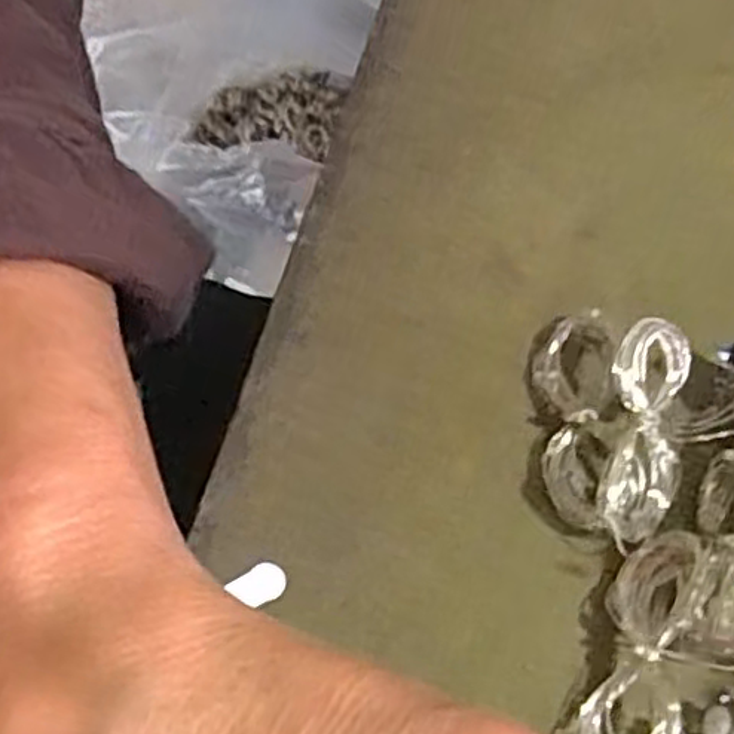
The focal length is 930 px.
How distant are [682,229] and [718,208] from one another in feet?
0.034

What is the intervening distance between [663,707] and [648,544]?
3.5cm

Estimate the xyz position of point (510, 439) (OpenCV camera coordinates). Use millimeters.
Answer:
(33, 17, 211)

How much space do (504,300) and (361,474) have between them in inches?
2.13

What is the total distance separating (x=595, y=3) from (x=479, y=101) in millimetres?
45

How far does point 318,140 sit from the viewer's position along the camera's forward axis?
2.866 ft

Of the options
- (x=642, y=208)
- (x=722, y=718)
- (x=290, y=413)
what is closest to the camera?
(x=722, y=718)

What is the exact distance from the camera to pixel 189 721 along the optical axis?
122mm

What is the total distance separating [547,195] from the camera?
0.235 m

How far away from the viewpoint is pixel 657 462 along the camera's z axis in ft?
0.638

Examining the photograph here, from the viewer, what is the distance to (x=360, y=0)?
836 mm

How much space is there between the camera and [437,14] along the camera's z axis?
0.263 m

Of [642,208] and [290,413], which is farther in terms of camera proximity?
[642,208]

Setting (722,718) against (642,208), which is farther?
(642,208)

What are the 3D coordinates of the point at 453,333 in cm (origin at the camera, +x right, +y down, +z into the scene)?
(2.1, -0.6, 22.1)

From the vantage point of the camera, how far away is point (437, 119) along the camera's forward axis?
248mm

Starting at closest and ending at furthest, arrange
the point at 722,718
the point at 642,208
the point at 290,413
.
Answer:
the point at 722,718 < the point at 290,413 < the point at 642,208

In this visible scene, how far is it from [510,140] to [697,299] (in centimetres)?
6.0

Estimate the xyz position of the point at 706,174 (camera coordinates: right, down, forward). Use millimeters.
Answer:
(85, -46, 240)

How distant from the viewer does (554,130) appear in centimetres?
24.2

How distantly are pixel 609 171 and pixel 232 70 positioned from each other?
2.433ft

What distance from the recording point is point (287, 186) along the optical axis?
731mm
